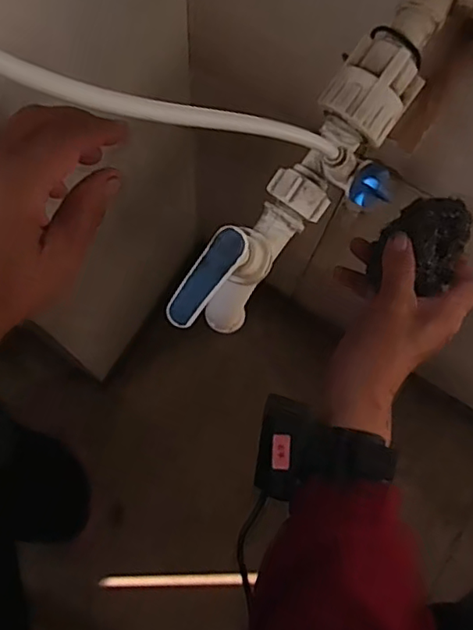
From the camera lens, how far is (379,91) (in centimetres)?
28.4

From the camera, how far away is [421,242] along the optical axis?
1.388 feet

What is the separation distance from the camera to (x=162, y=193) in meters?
0.62

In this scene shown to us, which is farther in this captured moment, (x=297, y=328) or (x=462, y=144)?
(x=297, y=328)

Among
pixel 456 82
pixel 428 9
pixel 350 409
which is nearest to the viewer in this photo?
pixel 428 9

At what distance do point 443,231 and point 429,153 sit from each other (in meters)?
0.06

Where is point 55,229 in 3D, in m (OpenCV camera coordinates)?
(-0.089, -0.042, 0.279)

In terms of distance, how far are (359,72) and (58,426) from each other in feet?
2.07

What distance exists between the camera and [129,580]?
0.75 metres

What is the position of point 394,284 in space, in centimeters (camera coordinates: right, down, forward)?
(11.4, -2.2, 41.5)

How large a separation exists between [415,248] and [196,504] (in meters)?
0.52

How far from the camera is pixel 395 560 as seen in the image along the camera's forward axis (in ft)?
1.27

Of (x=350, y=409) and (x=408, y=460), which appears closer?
(x=350, y=409)

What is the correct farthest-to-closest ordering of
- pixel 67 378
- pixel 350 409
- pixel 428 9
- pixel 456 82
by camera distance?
1. pixel 67 378
2. pixel 350 409
3. pixel 456 82
4. pixel 428 9

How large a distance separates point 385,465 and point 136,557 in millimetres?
490

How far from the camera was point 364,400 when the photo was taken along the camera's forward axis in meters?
0.40

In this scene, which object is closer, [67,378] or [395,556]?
[395,556]

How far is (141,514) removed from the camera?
2.557 feet

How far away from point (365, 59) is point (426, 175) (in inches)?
7.18

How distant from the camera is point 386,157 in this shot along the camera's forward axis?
46.2 cm

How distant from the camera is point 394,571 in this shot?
38.4 centimetres

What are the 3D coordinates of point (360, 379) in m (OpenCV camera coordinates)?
(0.090, 0.047, 0.416)

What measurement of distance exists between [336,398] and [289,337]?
1.312 ft
